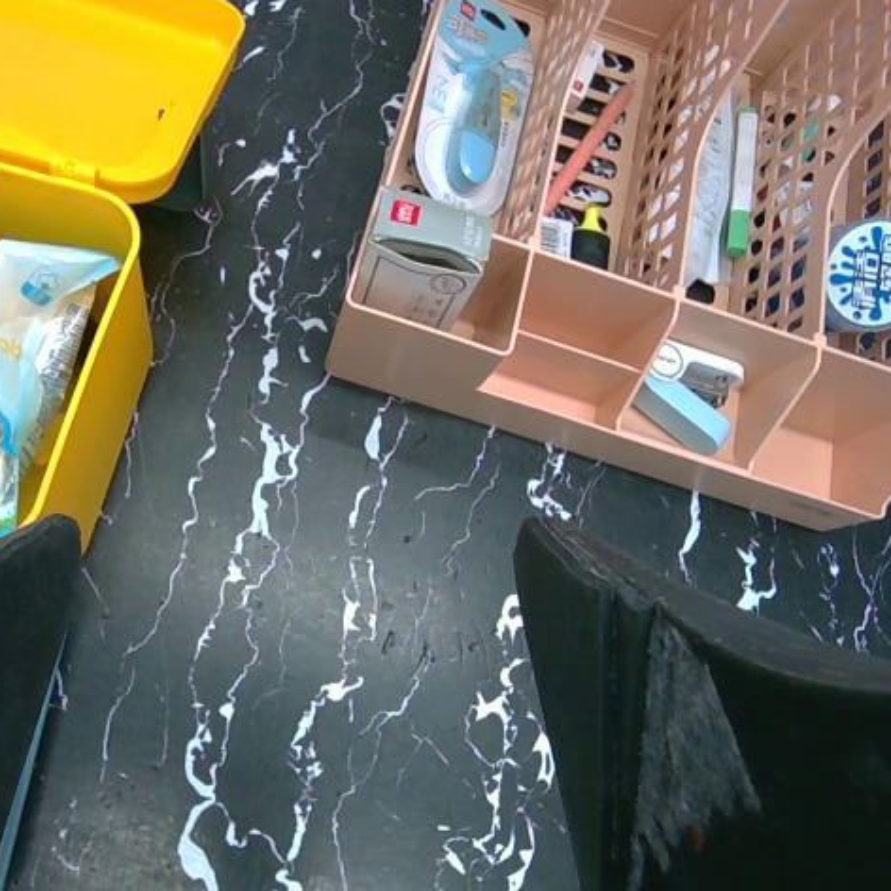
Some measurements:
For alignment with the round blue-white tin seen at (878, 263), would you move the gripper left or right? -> right
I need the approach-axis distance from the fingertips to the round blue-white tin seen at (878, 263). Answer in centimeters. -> About 26 cm, forward only.
